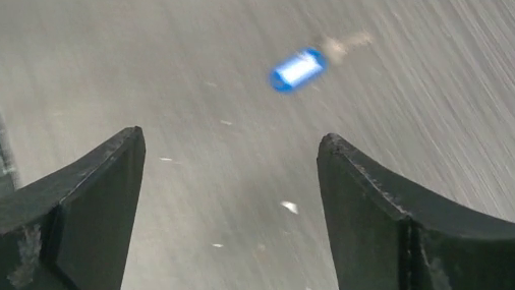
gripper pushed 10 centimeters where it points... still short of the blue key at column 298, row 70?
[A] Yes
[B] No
[A] Yes
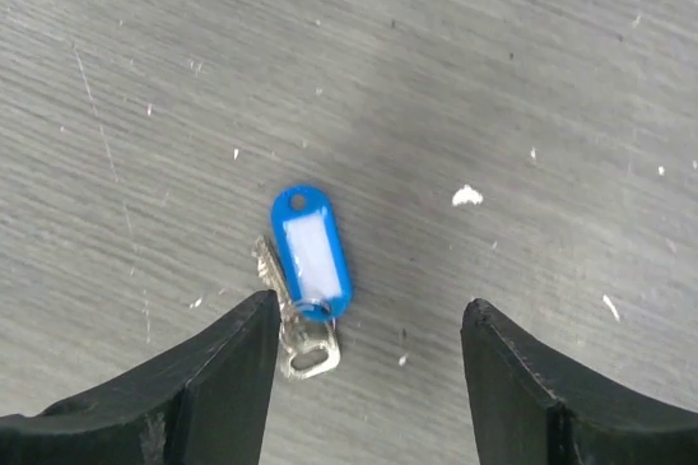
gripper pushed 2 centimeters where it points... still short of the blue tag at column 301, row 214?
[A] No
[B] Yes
[B] Yes
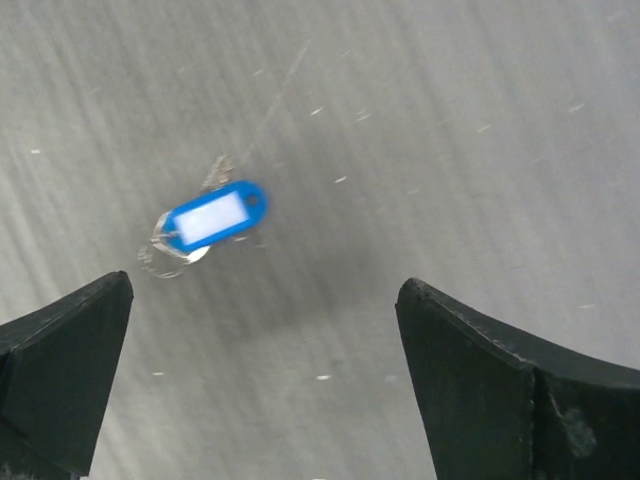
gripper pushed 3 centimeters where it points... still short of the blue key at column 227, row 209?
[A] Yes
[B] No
[A] Yes
